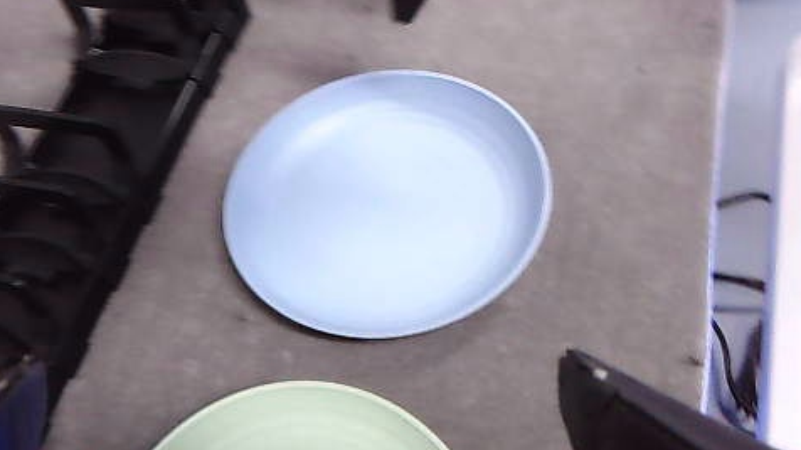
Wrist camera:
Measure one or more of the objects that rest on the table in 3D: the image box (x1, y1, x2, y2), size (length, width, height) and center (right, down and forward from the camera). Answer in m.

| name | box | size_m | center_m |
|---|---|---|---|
| light blue plate | [222, 71, 552, 339] | [0.190, 0.189, 0.017] | [-0.012, -0.017, 0.485] |

